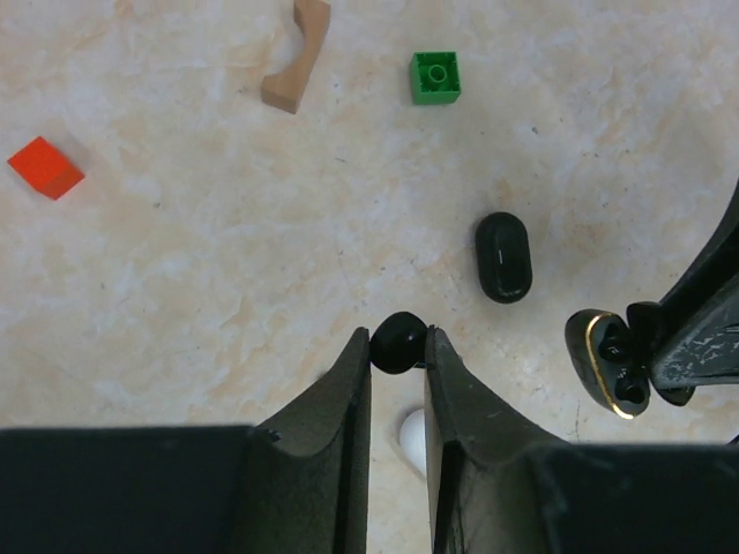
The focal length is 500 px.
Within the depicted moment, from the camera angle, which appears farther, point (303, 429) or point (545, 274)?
point (545, 274)

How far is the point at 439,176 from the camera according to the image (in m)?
0.375

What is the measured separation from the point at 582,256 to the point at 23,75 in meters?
0.417

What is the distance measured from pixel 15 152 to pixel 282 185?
17.1 centimetres

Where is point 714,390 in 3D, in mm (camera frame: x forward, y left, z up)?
(392, -285, -94)

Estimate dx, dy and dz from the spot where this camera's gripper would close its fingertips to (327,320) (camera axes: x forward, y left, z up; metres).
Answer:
(0.206, 0.039, -0.011)

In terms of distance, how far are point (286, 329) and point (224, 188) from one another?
0.351 ft

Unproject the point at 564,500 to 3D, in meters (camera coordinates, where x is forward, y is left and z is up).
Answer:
(0.032, -0.013, -0.015)

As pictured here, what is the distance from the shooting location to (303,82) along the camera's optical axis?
34.6cm

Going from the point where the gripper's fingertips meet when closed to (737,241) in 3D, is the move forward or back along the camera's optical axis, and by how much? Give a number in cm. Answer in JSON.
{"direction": "forward", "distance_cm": 6.7}

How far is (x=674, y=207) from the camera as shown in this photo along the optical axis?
400mm

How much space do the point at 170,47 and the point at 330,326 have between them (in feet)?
0.738

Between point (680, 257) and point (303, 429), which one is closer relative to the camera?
point (303, 429)

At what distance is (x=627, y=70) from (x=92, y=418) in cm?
48.1

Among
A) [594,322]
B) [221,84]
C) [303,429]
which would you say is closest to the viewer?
[303,429]

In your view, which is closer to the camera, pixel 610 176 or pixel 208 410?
pixel 208 410

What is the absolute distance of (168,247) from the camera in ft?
1.130

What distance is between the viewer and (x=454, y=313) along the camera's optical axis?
1.206 ft

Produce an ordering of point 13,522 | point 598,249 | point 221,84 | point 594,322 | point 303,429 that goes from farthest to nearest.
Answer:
point 598,249
point 221,84
point 594,322
point 303,429
point 13,522

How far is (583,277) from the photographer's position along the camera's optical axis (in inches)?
15.13

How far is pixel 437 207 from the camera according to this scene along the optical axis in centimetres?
37.3

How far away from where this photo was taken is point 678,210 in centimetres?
40.1

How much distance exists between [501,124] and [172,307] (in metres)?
0.277

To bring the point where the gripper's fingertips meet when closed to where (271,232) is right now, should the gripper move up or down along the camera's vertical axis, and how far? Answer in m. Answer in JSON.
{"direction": "up", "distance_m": 0.050}

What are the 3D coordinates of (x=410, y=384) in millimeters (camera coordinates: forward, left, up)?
(359, -30, -78)

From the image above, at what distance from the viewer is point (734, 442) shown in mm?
32

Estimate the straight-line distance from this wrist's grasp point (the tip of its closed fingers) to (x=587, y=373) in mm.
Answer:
130
